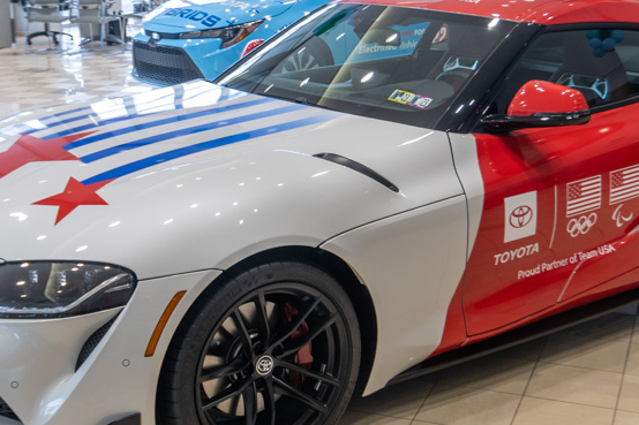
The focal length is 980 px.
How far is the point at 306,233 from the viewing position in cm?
260

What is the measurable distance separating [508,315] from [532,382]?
38 centimetres

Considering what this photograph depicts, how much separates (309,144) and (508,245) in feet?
2.29

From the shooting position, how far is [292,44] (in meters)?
3.73

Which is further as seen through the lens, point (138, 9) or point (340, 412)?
point (138, 9)

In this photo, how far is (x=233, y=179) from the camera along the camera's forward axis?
265cm

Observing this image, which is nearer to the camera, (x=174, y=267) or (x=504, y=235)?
(x=174, y=267)

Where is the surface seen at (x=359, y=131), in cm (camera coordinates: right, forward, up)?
(12, 298, 25)

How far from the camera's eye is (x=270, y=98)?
3388 mm

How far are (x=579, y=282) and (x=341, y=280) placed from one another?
99 cm

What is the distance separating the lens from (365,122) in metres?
3.05

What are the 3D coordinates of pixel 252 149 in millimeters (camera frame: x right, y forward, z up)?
(-197, 2842, 185)

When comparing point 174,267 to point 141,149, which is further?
point 141,149

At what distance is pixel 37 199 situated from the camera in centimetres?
262

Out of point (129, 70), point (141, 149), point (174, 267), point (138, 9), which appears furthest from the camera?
point (138, 9)

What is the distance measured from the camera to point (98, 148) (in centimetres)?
290

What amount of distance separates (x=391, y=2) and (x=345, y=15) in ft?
0.62

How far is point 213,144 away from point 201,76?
4.55 m

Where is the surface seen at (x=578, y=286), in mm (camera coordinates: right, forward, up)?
(874, 3321, -248)

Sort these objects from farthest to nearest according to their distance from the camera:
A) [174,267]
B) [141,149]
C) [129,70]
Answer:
[129,70]
[141,149]
[174,267]

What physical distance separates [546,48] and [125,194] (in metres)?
1.54

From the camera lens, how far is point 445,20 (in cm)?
340

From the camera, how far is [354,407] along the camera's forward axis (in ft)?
10.5
